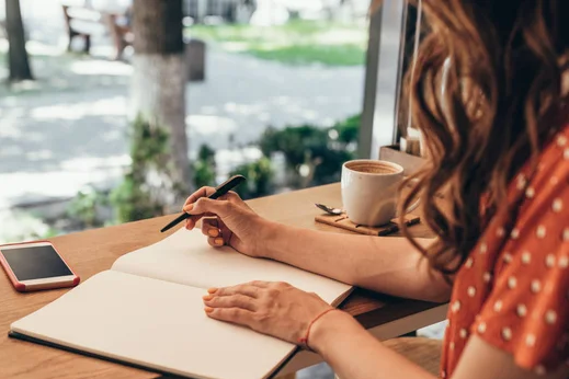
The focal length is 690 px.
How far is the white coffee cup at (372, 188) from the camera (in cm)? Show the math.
Opposite edges: (372, 159), (372, 226)
True size ≈ 13.3 cm
Size in pixels = 226 − 159 = 67 px
Distance = focal length × true size ÷ size in pixels = 690 × 13.3 ÷ 67 = 137.0 cm
